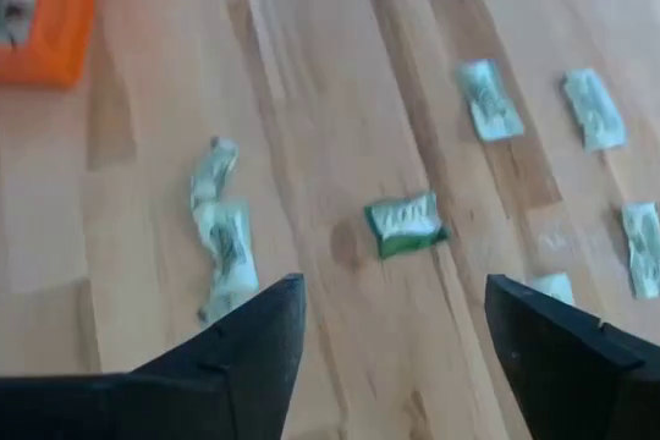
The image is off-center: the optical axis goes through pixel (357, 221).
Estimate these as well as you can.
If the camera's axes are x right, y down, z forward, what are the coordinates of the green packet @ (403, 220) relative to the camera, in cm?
(2.7, 0.0, 25.4)
